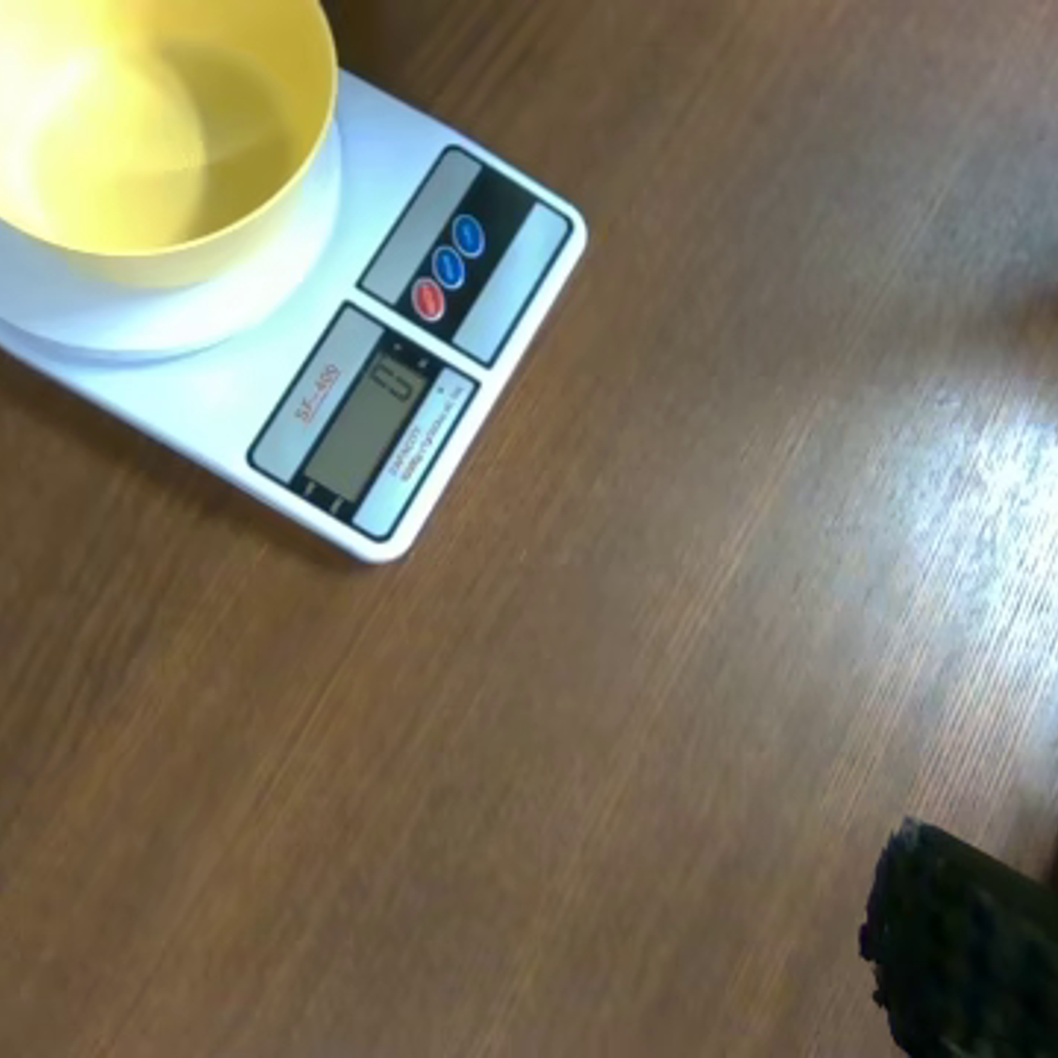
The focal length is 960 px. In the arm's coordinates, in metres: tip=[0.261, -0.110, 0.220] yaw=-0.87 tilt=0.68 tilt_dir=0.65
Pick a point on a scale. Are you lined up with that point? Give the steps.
Scale: at (315, 368)
Going straight down, the gripper lands at: (415, 785)
Offset right in the picture: about -0.035 m
Offset up in the picture: about 0.138 m
Picture right, in the arm's axes = (cos(yaw), sin(yaw)) = (cos(-0.87), sin(-0.87)) = (0.645, -0.764)
Picture up, in the arm's axes = (-sin(yaw), cos(yaw)) = (0.764, 0.645)
Move = offset right * picture right + offset up * picture up = -0.035 * (0.645, -0.764) + 0.138 * (0.764, 0.645) = (0.083, 0.116) m
Goal = tip + move = (0.261, -0.110) + (0.083, 0.116) = (0.344, 0.006) m
Length of the move = sqrt(0.083^2 + 0.116^2) = 0.143 m
Lined up (within 0.02 m)? 0.143 >= 0.02, so no
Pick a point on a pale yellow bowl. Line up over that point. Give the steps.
Pale yellow bowl: at (127, 116)
Going straight down, the gripper lands at: (415, 785)
Offset right in the picture: about -0.099 m
Offset up in the picture: about 0.219 m
Picture right, in the arm's axes = (cos(yaw), sin(yaw)) = (cos(-0.87), sin(-0.87)) = (0.645, -0.764)
Picture up, in the arm's axes = (-sin(yaw), cos(yaw)) = (0.764, 0.645)
Move = offset right * picture right + offset up * picture up = -0.099 * (0.645, -0.764) + 0.219 * (0.764, 0.645) = (0.103, 0.217) m
Goal = tip + move = (0.261, -0.110) + (0.103, 0.217) = (0.364, 0.107) m
Length of the move = sqrt(0.103^2 + 0.217^2) = 0.240 m
Lined up before moving (within 0.02 m)? 0.240 >= 0.02, so no
